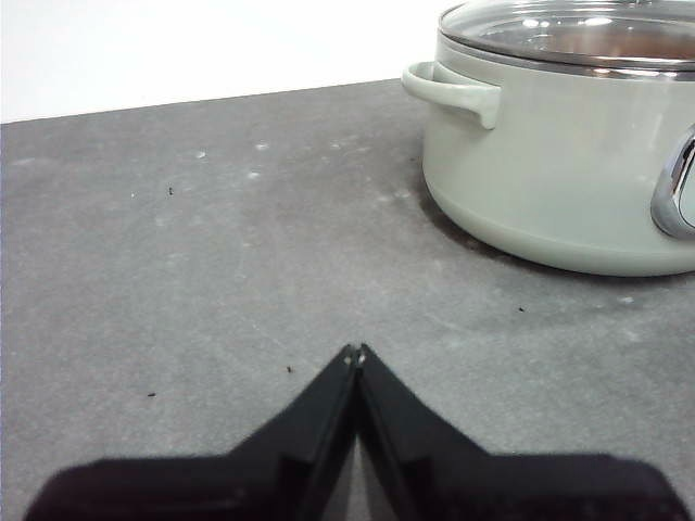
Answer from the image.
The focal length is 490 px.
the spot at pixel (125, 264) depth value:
362 millimeters
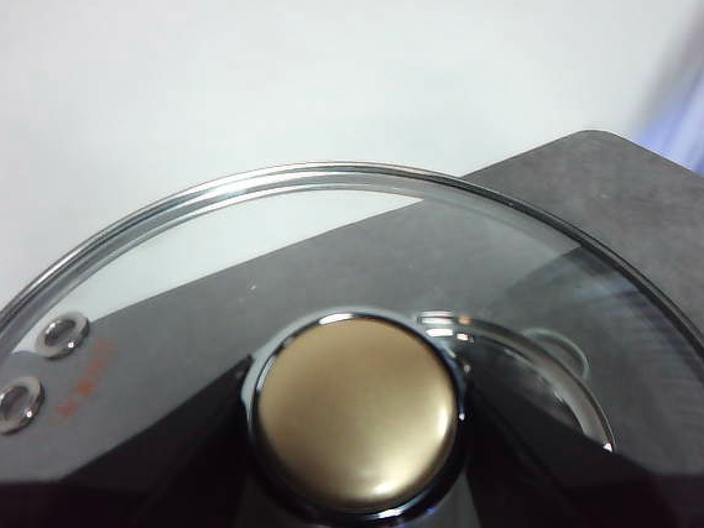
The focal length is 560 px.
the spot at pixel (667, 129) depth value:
1269 millimeters
